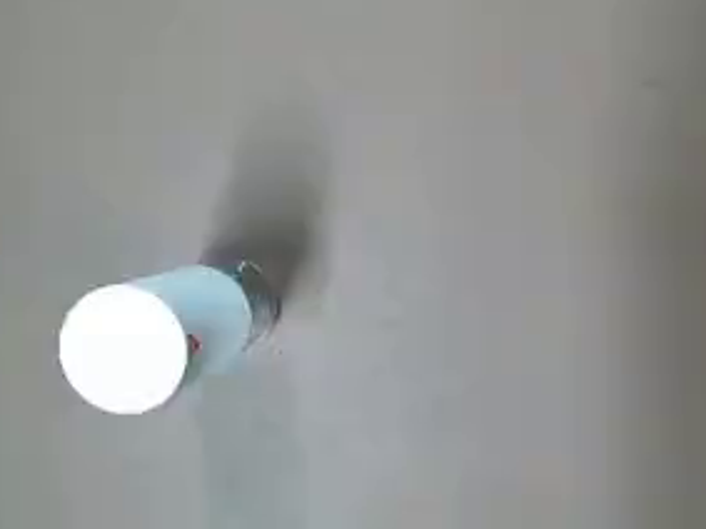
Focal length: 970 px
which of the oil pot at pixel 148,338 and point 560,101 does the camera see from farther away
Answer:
It's point 560,101.
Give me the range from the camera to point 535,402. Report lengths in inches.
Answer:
24.0 in or so.
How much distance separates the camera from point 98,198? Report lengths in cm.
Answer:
It's about 64.2 cm away.
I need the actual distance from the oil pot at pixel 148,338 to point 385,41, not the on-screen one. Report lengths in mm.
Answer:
Around 255 mm.
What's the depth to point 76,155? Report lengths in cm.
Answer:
Roughly 64.2 cm from the viewpoint.
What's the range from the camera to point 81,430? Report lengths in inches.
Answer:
25.8 in or so.
